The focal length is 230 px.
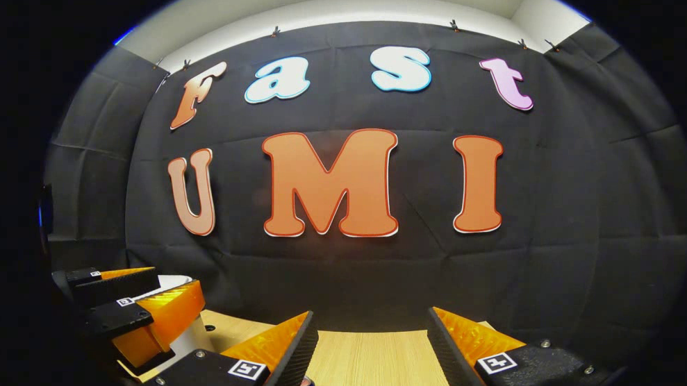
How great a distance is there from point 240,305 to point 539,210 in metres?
1.074

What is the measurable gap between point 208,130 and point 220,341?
0.769 meters

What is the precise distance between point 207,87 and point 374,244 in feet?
2.942

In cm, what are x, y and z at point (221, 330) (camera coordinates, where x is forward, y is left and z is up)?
(52.0, 42.4, -49.3)

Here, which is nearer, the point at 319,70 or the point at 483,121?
the point at 483,121

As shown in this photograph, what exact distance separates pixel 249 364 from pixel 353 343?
2.036ft

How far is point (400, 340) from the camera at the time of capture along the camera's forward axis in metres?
0.517

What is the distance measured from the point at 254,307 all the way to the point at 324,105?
0.757 metres

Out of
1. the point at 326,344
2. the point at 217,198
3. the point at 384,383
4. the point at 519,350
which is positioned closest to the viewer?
the point at 519,350

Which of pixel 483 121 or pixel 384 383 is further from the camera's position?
pixel 483 121

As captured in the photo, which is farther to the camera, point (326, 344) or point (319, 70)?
point (319, 70)

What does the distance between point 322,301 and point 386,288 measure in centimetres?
19.6

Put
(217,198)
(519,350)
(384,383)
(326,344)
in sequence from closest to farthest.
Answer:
(519,350) → (384,383) → (326,344) → (217,198)

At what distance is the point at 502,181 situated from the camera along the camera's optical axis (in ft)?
1.762

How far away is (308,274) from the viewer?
22.93 inches

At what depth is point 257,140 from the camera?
0.617m

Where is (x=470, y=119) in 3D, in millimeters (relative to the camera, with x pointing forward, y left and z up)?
(562, -375, 268)

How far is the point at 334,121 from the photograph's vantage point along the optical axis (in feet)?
1.965

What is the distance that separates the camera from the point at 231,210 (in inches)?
24.04

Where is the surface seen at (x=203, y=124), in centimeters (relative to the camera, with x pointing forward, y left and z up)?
(63.6, 49.3, 28.6)

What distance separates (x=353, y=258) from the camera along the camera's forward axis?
570 millimetres

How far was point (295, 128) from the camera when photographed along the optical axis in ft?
1.996

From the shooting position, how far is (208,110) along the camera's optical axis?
0.639 meters
